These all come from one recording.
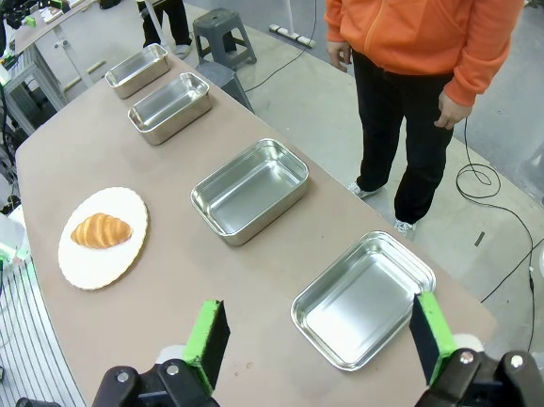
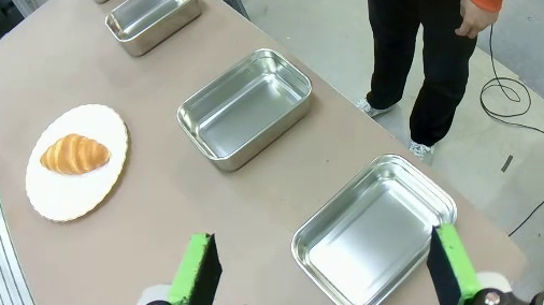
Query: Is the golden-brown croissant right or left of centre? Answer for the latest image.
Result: Left
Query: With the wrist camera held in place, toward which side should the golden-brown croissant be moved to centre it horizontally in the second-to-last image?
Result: Right
